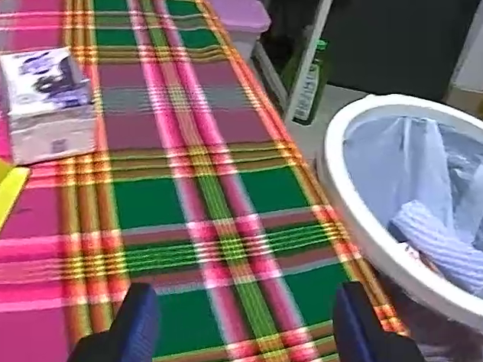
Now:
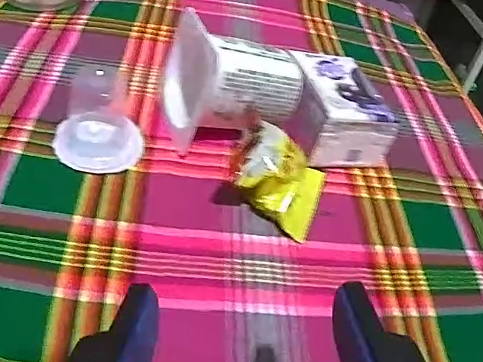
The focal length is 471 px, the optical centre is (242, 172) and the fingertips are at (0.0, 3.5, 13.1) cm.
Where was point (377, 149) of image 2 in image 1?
[83, 134]
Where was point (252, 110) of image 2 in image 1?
out of view
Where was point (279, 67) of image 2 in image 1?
out of view
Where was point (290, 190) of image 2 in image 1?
out of view
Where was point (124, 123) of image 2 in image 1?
out of view
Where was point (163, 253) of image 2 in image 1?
out of view
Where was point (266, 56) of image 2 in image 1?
out of view
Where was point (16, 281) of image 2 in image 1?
out of view
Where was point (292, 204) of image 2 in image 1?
out of view
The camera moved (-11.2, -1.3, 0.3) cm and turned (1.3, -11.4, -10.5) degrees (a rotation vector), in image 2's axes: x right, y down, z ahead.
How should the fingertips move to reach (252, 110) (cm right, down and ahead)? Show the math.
Same point in image 1: out of view, so can't triangulate
Estimated depth: about 24.1 cm
Right of the camera = (x - centre x) * depth / focal length = (252 - 242) * 24.1 / 471 = 0.5 cm
Down from the camera = (y - centre y) * depth / focal length = (110 - 172) * 24.1 / 471 = -3.2 cm
From the fingertips = (right, down, depth) - fingertips = (0.5, -3.2, 24.1) - (0.0, 3.5, 13.1) = (0.5, -6.7, 11.0) cm
Would the fingertips close on that exact spot? no
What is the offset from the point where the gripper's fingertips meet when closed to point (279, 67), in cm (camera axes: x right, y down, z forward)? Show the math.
Same point in image 1: out of view, so can't triangulate
Estimated depth: about 24.6 cm
Right of the camera = (x - centre x) * depth / focal length = (279 - 242) * 24.6 / 471 = 1.9 cm
Down from the camera = (y - centre y) * depth / focal length = (67 - 172) * 24.6 / 471 = -5.5 cm
From the fingertips = (right, down, depth) - fingertips = (1.9, -5.5, 24.6) - (0.0, 3.5, 13.1) = (1.9, -9.0, 11.5) cm
Would the fingertips close on that exact spot? no
